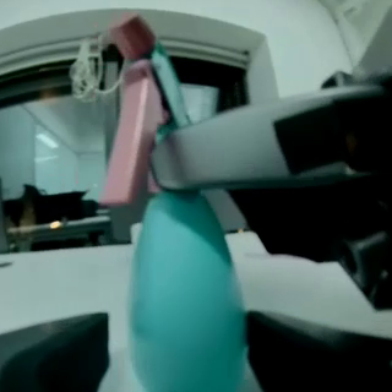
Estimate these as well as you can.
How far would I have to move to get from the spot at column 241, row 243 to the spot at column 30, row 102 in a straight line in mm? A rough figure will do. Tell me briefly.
Around 1483 mm.
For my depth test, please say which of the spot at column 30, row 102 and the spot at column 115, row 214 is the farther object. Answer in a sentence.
The spot at column 30, row 102 lies farther out.
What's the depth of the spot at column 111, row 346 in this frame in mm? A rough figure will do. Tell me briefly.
Around 120 mm.
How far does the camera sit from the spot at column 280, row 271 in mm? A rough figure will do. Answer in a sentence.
I'd estimate 274 mm.
